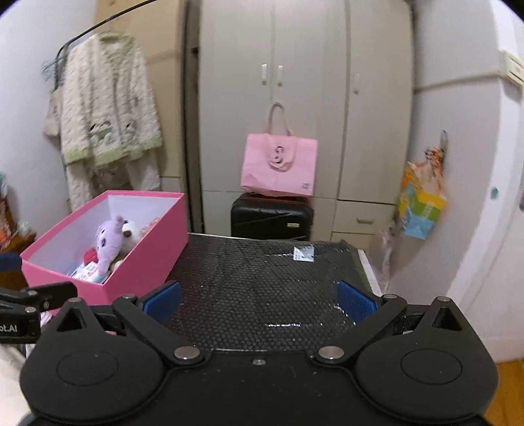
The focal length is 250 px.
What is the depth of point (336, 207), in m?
1.204
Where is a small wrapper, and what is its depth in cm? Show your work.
Position in the image: (304, 254)
Endpoints: (293, 252), (314, 254)
Size in pixels = √((314 − 293)² + (254 − 252)²) = 21 px
True size ≈ 4.2 cm
Depth = focal length × true size ÷ size in pixels = 250 × 4.2 ÷ 21 = 50.0 cm
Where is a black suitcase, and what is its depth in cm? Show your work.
Position in the image: (272, 212)
Endpoints: (230, 214), (313, 220)
Size in pixels = √((313 − 230)² + (220 − 214)²) = 83 px
True size ≈ 35.2 cm
Depth = focal length × true size ÷ size in pixels = 250 × 35.2 ÷ 83 = 106.0 cm
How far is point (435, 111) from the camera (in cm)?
74.7
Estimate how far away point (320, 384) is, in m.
0.046
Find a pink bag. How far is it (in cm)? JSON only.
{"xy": [278, 166], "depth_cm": 102.1}
